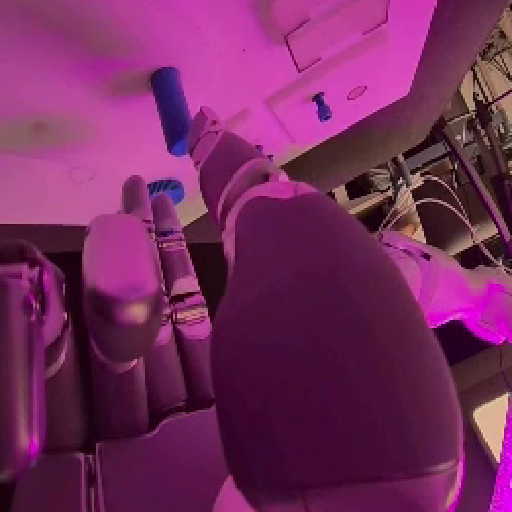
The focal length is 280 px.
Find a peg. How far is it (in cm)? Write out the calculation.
Pixel: (170, 111)
Edges: (161, 68), (185, 155)
Span in pixels = √((185 - 161)² + (155 - 68)²) = 90 px
Real span ≈ 4.4 cm
Depth = focal length × real span / span in pixels = 280 × 4.4 / 90 = 13.7 cm
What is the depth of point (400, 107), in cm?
34.0
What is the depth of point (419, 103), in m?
0.351
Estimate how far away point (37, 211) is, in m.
0.220
